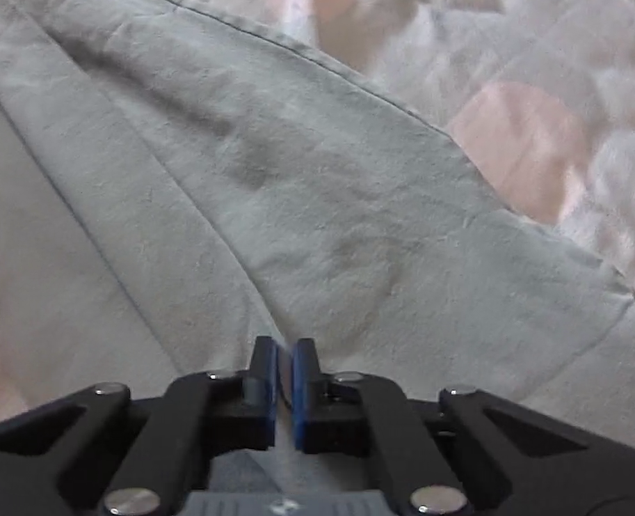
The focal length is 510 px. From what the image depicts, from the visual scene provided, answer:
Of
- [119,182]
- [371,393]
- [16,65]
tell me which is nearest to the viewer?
[371,393]

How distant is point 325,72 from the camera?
0.230 metres

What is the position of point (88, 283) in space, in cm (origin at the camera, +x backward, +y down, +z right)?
(-19.6, 1.1, -9.2)

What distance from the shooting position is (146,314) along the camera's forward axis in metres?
0.180

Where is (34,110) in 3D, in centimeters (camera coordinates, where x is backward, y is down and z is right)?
(-21.4, -6.9, -13.4)

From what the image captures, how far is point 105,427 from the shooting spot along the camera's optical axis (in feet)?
0.259

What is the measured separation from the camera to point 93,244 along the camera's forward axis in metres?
0.200

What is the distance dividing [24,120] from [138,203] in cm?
8.4

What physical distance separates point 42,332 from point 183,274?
0.070 m

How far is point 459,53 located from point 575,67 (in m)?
0.070

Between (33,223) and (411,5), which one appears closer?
(33,223)

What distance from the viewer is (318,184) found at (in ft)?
0.670

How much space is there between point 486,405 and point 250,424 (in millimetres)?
44

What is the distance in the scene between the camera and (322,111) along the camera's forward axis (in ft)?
0.721

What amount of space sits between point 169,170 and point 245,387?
12.7 cm

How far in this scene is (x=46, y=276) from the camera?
0.197 m

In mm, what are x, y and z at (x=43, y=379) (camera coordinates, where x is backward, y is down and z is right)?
(-182, 50, -107)

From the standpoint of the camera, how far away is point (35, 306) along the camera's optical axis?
7.59 inches

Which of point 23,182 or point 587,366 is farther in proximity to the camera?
point 23,182

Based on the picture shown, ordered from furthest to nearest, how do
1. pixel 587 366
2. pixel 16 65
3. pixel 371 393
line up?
1. pixel 16 65
2. pixel 587 366
3. pixel 371 393

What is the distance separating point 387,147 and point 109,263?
121 millimetres

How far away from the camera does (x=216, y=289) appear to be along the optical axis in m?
0.171

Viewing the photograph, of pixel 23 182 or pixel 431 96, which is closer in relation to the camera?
pixel 23 182
